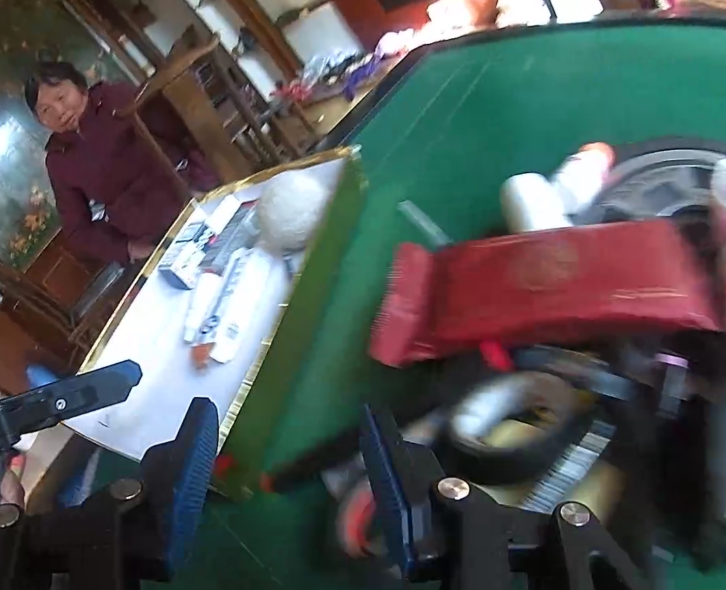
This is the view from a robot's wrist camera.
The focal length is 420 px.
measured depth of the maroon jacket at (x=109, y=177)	106.8 centimetres.
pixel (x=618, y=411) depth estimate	15.4 centimetres.
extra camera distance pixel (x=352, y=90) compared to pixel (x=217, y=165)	100.1 centimetres.
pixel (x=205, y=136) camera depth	111.8 centimetres.
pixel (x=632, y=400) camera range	15.3 centimetres.
